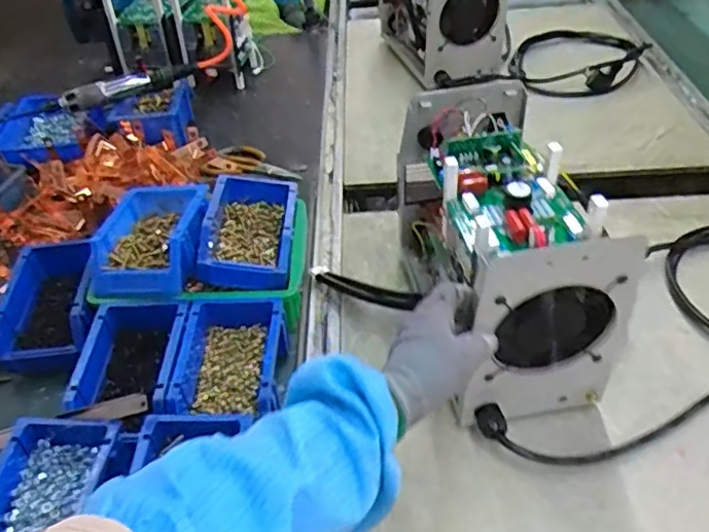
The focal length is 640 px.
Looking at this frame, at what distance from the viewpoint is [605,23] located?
55.85 inches

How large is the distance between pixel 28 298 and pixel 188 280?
22.7cm

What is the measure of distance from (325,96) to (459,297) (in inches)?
30.31

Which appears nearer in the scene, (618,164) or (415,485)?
(415,485)

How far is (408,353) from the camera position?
0.486 m

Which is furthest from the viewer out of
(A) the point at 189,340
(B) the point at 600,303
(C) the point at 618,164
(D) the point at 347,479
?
(C) the point at 618,164

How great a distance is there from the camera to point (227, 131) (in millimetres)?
1099

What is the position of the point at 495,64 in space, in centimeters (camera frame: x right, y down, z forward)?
(26.7, -38.3, 121.1)

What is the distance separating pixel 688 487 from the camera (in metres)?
0.608

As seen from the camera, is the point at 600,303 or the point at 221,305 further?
the point at 221,305

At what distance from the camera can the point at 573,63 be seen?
1.284 metres

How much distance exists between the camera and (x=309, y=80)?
48.10 inches

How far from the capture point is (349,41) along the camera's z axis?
4.732 ft

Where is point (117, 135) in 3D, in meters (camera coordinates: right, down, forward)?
(-0.382, -0.211, 1.012)

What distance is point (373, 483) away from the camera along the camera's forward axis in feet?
1.352

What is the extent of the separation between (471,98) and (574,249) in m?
0.265

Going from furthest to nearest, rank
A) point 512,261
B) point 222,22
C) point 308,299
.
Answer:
point 222,22 > point 308,299 > point 512,261

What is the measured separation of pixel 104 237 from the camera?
0.724 metres

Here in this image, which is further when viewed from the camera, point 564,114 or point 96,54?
point 96,54

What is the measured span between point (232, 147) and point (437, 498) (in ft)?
2.336

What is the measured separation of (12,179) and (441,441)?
774 mm

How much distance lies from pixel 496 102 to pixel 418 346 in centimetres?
35.1

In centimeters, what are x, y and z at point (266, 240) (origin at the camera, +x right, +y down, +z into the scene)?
(-10.9, -3.2, 77.7)
